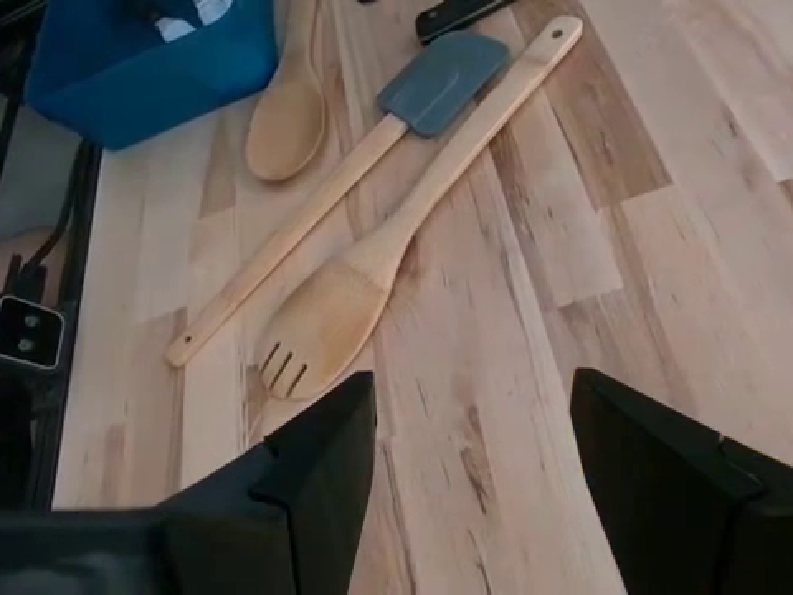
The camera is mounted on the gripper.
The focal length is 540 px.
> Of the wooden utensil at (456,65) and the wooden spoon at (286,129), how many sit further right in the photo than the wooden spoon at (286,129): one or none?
one
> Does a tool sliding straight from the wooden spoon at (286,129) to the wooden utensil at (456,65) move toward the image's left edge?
no
